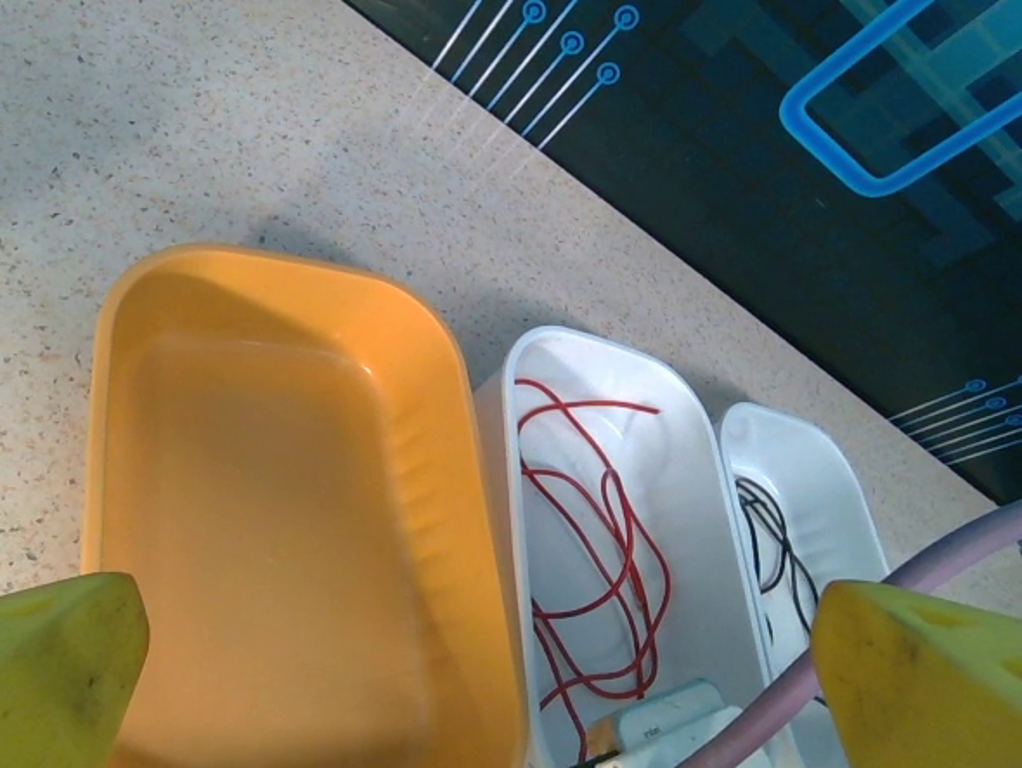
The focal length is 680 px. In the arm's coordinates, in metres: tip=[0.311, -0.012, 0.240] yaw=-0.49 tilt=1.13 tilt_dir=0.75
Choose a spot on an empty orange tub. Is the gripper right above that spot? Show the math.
Empty orange tub: pixel (278, 524)
Spot straight below the gripper: (141, 717)
Error right in the picture ≈ 0.039 m
Error up in the picture ≈ 0.082 m
Picture right, in the arm's axes = (cos(yaw), sin(yaw)) = (cos(-0.49), sin(-0.49)) = (0.882, -0.471)
Picture up, in the arm's axes = (-sin(yaw), cos(yaw)) = (0.471, 0.882)
Move = error right · picture right + error up · picture up = 0.039 · (0.882, -0.471) + 0.082 · (0.471, 0.882) = (0.073, 0.054) m
Goal = tip + move = (0.311, -0.012) + (0.073, 0.054) = (0.384, 0.042) m
Distance to move = √(0.073² + 0.054²) = 0.091 m
Lined up (within 0.02 m)? 0.091 ≥ 0.02, so no
